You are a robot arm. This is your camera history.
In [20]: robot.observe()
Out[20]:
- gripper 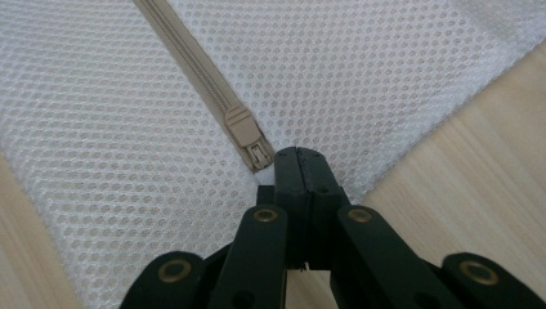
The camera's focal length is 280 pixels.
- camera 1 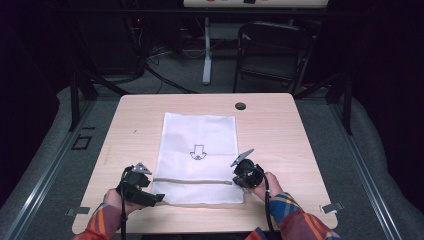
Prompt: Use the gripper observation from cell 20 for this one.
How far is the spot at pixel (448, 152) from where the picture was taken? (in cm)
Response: 11.6 cm

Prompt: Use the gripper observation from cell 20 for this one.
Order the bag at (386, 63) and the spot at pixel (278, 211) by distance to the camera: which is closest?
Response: The spot at pixel (278, 211)

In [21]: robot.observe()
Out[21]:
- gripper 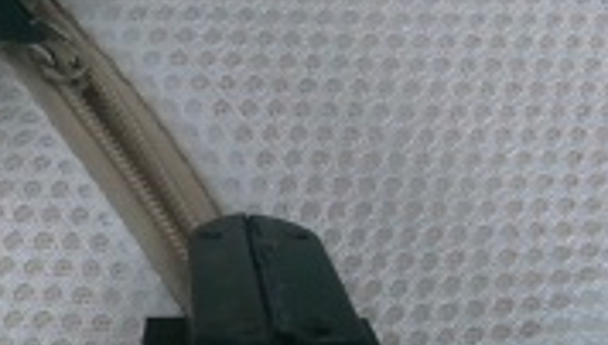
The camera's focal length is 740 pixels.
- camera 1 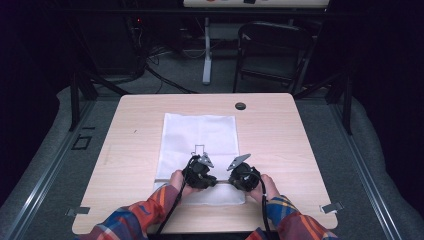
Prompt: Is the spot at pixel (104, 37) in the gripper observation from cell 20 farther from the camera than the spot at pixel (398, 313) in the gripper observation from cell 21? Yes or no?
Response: Yes

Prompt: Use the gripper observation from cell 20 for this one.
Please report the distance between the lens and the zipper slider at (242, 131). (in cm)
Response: 12.0 cm

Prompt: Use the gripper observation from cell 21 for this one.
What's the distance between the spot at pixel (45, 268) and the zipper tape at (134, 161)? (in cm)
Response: 2.0 cm

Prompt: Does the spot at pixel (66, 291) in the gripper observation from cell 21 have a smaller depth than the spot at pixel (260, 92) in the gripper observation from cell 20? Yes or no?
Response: Yes

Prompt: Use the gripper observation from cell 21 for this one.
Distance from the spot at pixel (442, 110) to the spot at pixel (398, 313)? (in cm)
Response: 4.0 cm

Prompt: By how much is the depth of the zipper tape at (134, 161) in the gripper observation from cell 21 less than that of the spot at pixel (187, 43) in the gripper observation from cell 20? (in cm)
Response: 2.3 cm

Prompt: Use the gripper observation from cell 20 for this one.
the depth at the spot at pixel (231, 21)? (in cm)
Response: 12.9 cm

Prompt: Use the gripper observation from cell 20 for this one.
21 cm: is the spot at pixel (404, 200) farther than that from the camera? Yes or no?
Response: No

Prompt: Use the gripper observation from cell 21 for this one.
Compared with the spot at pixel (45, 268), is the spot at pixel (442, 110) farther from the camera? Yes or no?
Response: Yes

